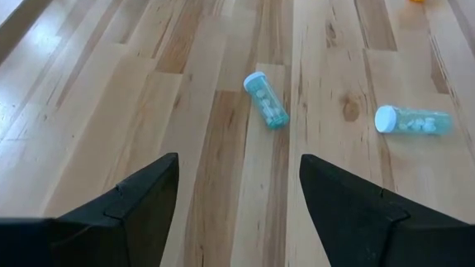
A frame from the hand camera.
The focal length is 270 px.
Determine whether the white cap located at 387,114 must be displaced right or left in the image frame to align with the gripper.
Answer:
left
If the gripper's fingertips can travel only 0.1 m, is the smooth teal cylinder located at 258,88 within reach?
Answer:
No.
